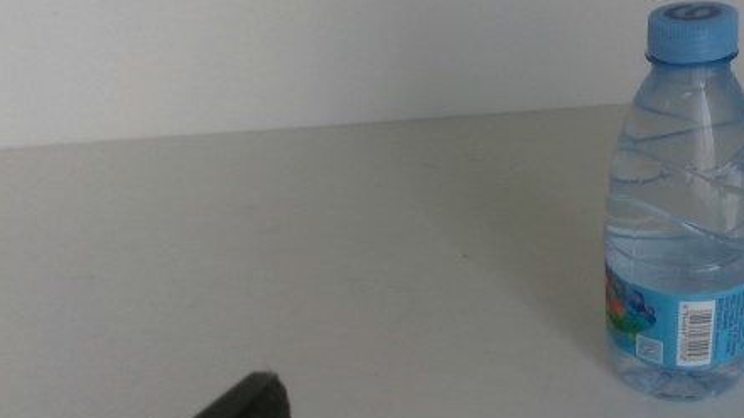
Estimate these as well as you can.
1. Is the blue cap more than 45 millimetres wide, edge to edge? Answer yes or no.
no
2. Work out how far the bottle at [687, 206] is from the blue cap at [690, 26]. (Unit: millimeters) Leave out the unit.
70
